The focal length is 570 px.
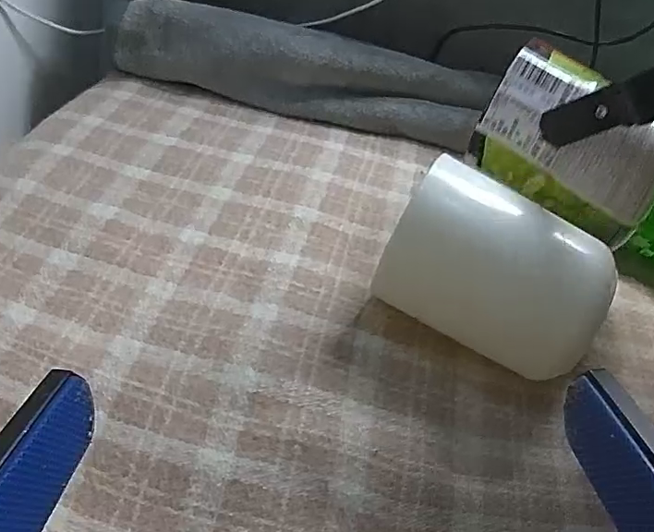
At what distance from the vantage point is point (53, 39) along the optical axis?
36.3 centimetres

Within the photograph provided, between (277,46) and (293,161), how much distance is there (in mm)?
83

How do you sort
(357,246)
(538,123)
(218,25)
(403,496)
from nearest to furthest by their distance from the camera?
(403,496), (538,123), (357,246), (218,25)

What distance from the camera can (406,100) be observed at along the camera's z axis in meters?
0.37

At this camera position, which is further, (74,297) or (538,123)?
(538,123)

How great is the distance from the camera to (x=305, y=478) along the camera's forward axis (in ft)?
0.63

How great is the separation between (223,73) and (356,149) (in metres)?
0.10

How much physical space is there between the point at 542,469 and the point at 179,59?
1.060 ft

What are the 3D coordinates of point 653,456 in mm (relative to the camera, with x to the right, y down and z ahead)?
(51, 31, 76)

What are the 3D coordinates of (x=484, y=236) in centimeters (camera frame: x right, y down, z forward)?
(6.2, -1.1, 21.7)

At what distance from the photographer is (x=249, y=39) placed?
0.35m

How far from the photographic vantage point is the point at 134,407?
196 mm

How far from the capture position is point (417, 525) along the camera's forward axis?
186 millimetres

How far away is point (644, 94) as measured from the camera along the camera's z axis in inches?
7.27

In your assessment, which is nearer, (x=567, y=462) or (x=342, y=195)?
(x=567, y=462)

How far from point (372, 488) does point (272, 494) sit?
0.04 meters

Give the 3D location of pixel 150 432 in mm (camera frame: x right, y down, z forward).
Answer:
(-62, 60, 190)

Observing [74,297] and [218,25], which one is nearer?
[74,297]

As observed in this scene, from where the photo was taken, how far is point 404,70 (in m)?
0.36

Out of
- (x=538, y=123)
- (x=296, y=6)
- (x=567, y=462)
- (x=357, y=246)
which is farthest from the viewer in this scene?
(x=296, y=6)

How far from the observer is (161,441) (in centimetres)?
18.9

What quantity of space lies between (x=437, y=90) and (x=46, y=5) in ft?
0.93

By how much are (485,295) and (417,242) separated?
3.4 cm
